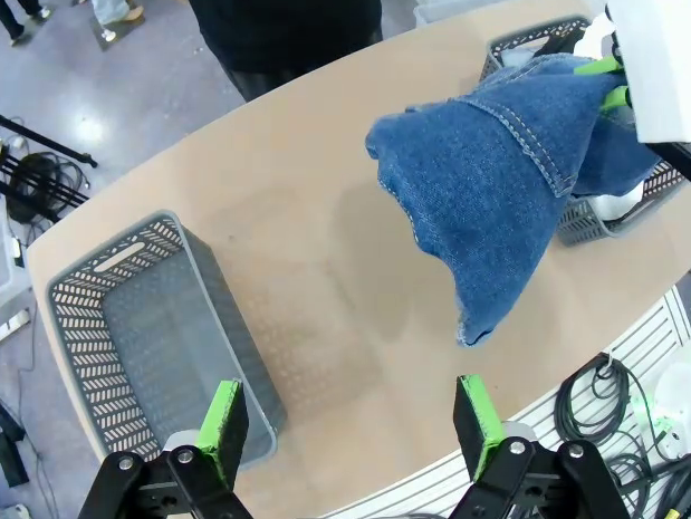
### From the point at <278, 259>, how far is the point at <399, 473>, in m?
0.340 m

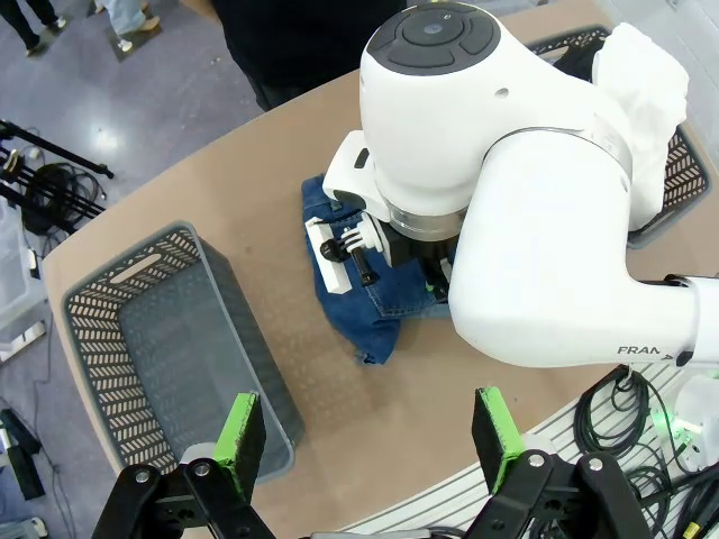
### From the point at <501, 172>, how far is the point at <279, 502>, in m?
0.518 m

